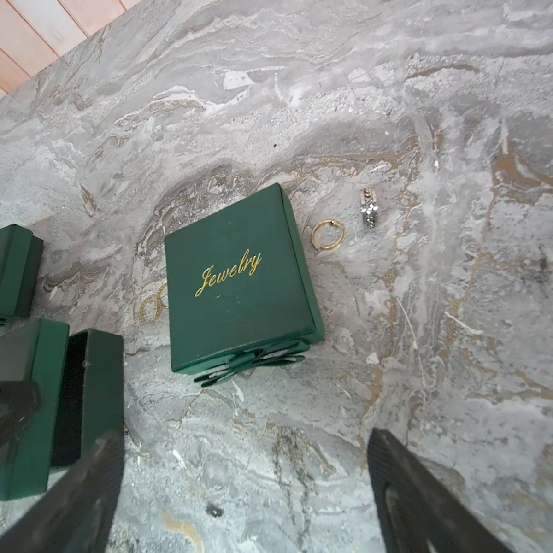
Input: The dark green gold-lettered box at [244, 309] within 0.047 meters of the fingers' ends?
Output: no
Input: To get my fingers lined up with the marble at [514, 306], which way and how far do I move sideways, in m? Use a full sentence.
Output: The left-right offset of the marble at [514, 306] with respect to the end effector is 0.126 meters to the right.
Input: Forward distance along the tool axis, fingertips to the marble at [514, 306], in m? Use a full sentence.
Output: Along where the gripper points, the separation between its tips and the marble at [514, 306] is 0.064 meters.
